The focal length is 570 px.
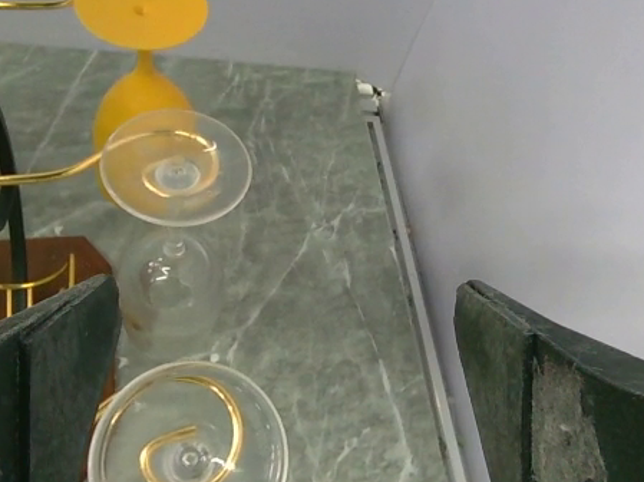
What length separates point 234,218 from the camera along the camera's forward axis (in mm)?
582

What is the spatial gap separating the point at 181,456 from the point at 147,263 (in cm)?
15.3

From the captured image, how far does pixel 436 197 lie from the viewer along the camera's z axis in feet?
2.044

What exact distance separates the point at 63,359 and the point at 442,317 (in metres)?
0.535

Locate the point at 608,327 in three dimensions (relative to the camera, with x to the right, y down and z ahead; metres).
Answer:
(0.194, 0.058, 0.386)

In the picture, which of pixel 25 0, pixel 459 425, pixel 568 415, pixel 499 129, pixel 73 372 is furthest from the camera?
pixel 25 0

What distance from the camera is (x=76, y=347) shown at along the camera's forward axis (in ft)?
0.368

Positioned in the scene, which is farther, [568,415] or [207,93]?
[207,93]

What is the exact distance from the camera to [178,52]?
2.232 ft

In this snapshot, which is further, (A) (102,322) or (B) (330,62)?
(B) (330,62)

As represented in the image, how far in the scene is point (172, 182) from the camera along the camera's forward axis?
0.261m

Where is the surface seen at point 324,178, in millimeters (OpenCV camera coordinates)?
(3, -71, 638)

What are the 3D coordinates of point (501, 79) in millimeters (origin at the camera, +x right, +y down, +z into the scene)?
(162, -146, 508)

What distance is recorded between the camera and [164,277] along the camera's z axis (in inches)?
13.23

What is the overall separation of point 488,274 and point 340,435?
19.7 cm

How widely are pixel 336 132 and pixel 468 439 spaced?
368mm

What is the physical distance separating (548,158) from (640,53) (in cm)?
10.7

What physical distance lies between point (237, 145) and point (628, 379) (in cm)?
22.5

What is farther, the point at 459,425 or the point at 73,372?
the point at 459,425

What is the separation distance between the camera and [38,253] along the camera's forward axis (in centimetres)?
49.6

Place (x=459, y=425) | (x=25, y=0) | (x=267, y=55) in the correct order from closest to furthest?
(x=459, y=425)
(x=25, y=0)
(x=267, y=55)

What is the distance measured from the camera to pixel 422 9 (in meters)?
0.645

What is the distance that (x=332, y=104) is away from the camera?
702 millimetres
